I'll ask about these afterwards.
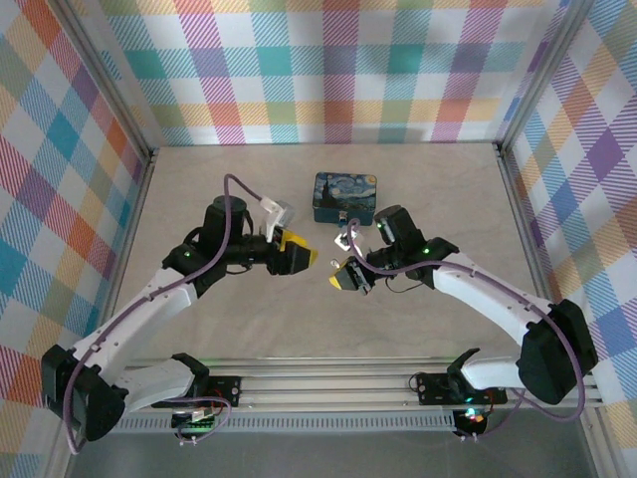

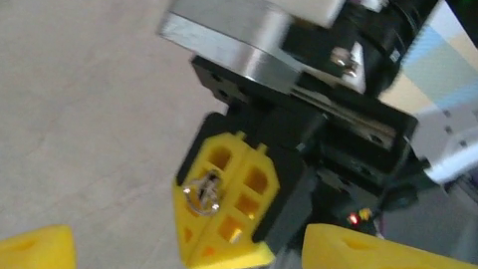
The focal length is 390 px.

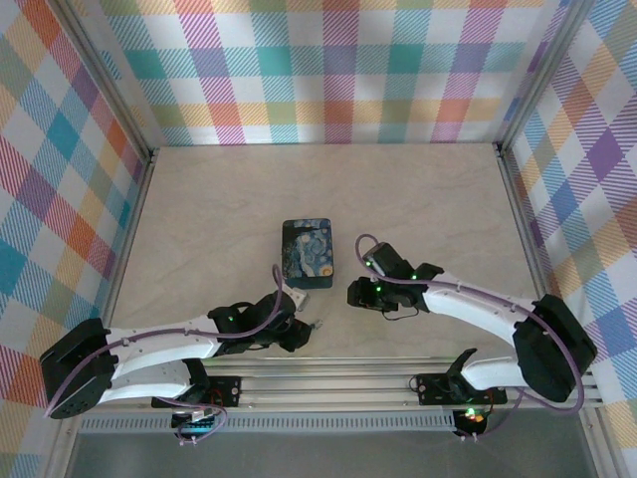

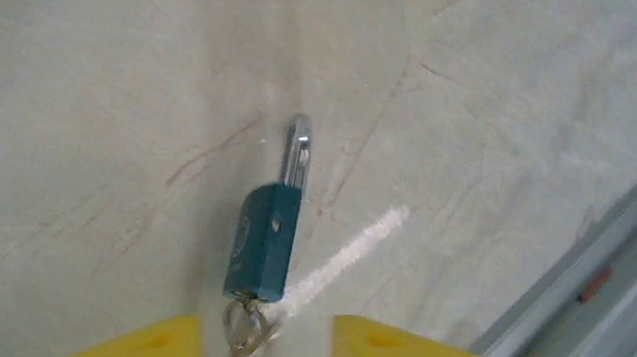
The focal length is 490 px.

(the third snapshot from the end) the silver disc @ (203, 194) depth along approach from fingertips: 6.9 centimetres
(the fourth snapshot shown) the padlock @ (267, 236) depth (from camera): 11.4 centimetres
